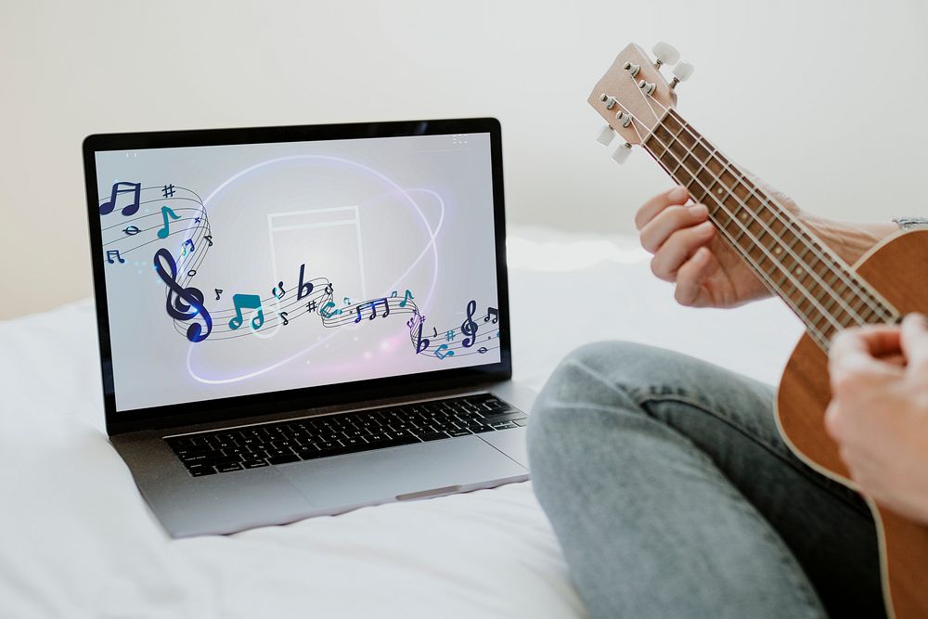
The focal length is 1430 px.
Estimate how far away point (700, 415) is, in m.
0.878
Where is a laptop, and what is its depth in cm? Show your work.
Position in the image: (302, 318)
Edges: (95, 285), (510, 352)
Size in pixels = sqrt((510 - 95)^2 + (352 - 285)^2) = 420 px
Physical size: about 34.4 cm
Distance from the camera = focal length * physical size / size in pixels = 1430 * 34.4 / 420 = 117.1 cm
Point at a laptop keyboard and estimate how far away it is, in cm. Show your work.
Position in the image: (342, 432)
Edges: (178, 455), (523, 413)
Size in pixels = sqrt((523 - 178)^2 + (455 - 413)^2) = 348 px
Physical size: about 26.8 cm
Distance from the camera = focal length * physical size / size in pixels = 1430 * 26.8 / 348 = 110.1 cm
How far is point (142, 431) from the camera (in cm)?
112.5
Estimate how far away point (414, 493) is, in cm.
100.1
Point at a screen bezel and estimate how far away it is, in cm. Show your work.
Position in the image: (305, 393)
Edges: (97, 311), (502, 240)
Size in pixels = sqrt((502 - 97)^2 + (311 - 240)^2) = 411 px
Physical size: about 33.7 cm
Distance from the camera = focal length * physical size / size in pixels = 1430 * 33.7 / 411 = 117.3 cm
